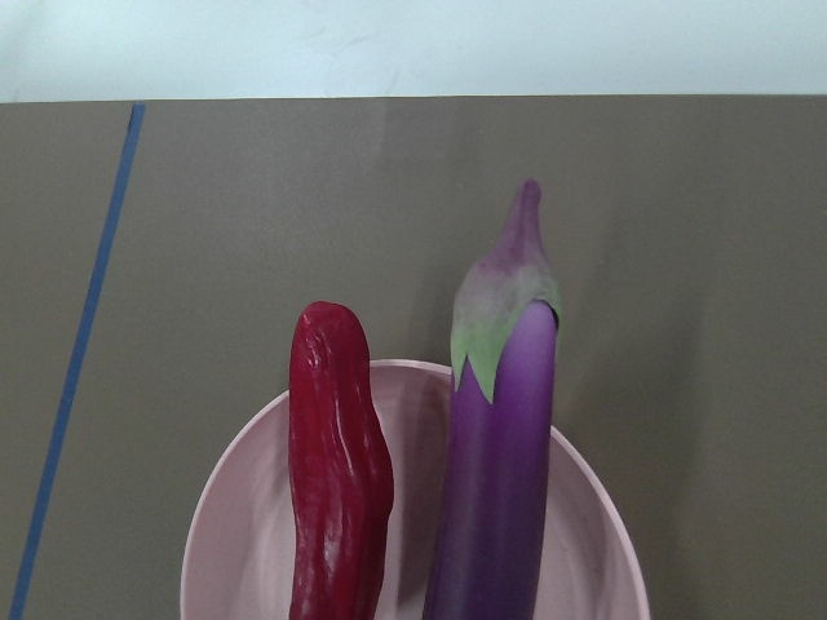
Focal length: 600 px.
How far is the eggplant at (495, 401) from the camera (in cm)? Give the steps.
True size ≈ 3.5 cm
Opposite edges: (451, 397), (551, 407)
Size in pixels = sqrt((551 - 451)^2 + (407 - 397)^2) = 100 px
Distance from the camera = focal length * true size / size in pixels = 600 * 3.5 / 100 = 21.0 cm
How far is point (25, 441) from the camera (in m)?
0.364
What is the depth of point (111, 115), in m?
0.382
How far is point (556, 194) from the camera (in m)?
0.270
